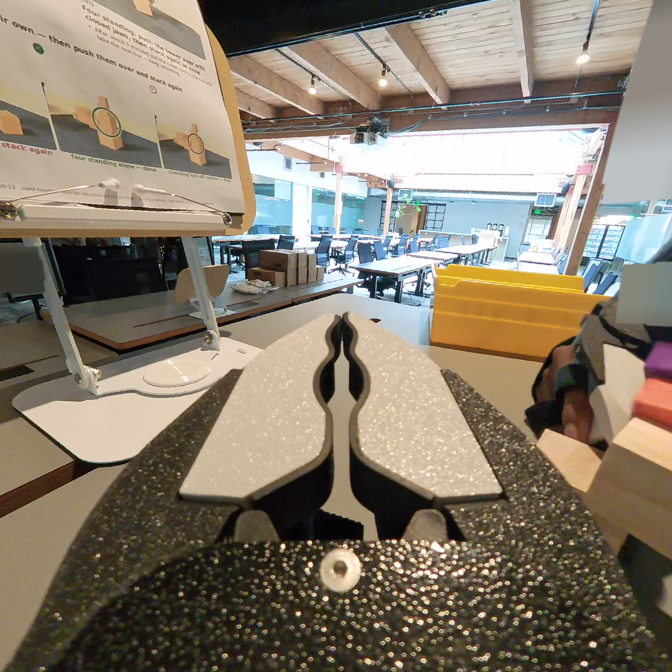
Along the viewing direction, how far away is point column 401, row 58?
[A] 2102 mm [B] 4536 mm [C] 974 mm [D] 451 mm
B
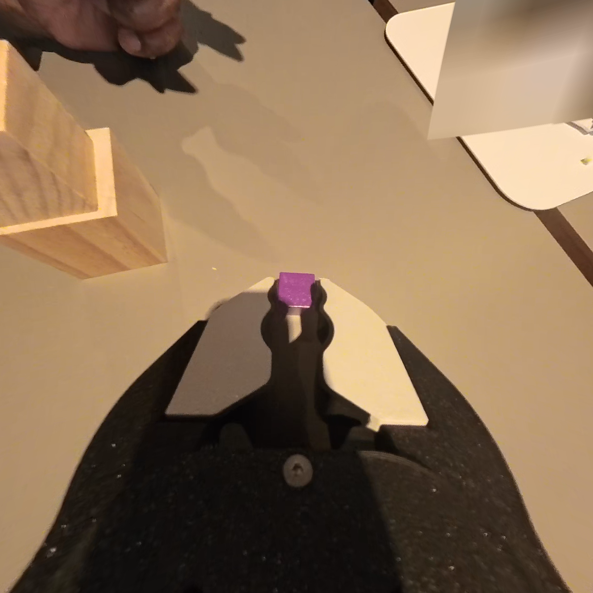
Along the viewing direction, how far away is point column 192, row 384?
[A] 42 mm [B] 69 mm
B
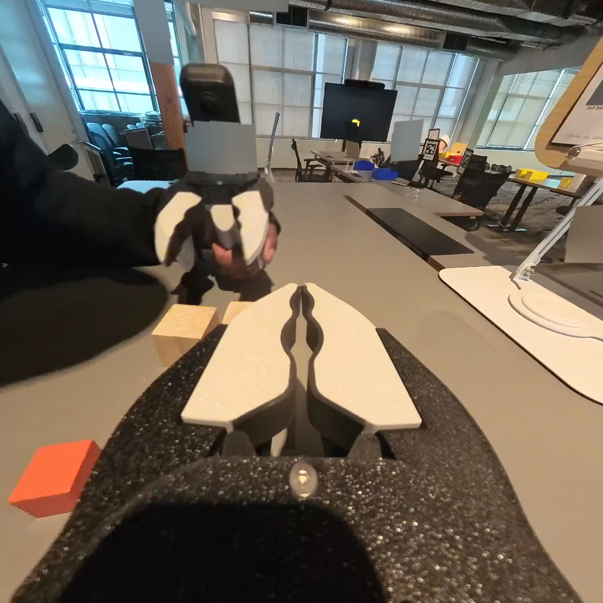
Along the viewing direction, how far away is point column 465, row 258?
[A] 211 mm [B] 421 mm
B
